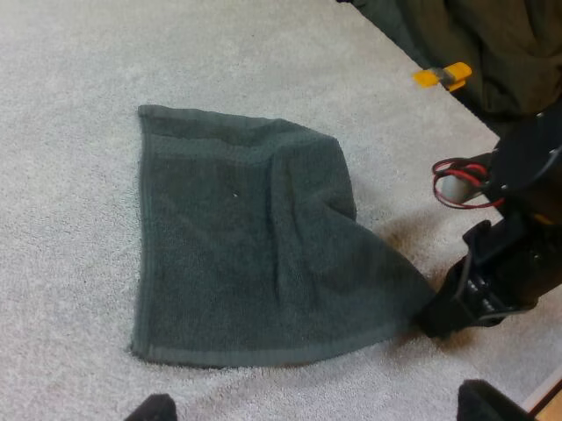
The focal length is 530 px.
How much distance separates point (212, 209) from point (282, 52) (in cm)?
24.6

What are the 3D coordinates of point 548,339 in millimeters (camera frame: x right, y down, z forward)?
(229, 108, 482)

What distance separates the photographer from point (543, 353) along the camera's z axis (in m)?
0.471

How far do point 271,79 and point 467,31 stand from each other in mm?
484

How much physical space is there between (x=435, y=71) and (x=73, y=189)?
0.466 meters

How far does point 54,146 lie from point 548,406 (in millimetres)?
455

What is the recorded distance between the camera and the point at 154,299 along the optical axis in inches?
15.36

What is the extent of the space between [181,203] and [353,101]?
25.0 cm

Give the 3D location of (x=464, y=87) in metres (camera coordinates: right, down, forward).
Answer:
(0.298, -0.228, 0.927)

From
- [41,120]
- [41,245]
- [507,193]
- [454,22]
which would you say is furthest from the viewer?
[454,22]

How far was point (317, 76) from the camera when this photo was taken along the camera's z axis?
0.600 metres

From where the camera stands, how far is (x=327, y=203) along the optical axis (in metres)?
0.491

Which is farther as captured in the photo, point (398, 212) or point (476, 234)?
point (398, 212)

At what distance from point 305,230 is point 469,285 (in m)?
0.147

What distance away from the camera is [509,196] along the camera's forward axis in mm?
319

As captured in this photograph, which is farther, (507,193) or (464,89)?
(464,89)

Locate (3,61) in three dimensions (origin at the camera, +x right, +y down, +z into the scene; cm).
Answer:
(-25.4, -13.9, 47.4)

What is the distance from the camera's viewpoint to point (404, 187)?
1.769ft

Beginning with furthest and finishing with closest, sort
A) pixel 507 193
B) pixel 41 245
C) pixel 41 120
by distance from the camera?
pixel 41 120
pixel 41 245
pixel 507 193

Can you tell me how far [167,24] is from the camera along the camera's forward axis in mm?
575

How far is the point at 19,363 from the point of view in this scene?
1.109 feet

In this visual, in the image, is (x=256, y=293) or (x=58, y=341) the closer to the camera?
(x=58, y=341)

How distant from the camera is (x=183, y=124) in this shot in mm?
497
